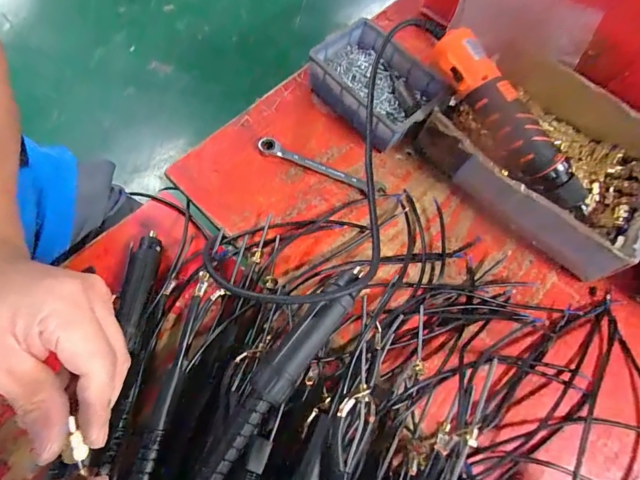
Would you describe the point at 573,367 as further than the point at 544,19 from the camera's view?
No

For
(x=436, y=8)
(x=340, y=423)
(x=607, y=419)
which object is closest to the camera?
(x=340, y=423)

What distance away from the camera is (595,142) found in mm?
489

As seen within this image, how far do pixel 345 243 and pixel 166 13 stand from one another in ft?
5.19

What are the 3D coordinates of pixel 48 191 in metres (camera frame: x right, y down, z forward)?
(-0.307, -0.055, 0.400)

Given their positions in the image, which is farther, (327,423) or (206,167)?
(206,167)

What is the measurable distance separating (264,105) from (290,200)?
0.436ft

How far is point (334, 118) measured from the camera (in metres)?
0.47

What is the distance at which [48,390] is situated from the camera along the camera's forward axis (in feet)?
0.64

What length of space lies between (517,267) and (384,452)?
0.810 ft

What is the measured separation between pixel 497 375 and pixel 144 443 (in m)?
0.31

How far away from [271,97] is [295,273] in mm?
232

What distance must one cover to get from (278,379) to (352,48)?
1.308ft

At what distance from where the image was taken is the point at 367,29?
45.9 centimetres

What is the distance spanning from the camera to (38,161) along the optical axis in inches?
16.04

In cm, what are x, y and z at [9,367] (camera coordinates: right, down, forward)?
(-16.6, 6.8, 18.7)

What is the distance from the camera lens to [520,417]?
0.37 metres

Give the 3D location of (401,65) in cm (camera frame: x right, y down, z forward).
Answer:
(9.5, -20.9, 46.3)

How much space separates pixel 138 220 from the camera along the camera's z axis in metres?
0.39

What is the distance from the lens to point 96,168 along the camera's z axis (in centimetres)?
45.5

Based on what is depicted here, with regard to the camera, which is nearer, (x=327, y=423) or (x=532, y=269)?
(x=327, y=423)

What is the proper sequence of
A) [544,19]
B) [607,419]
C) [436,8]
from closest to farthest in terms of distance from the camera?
[607,419] → [544,19] → [436,8]

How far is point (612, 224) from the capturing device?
44.3 centimetres
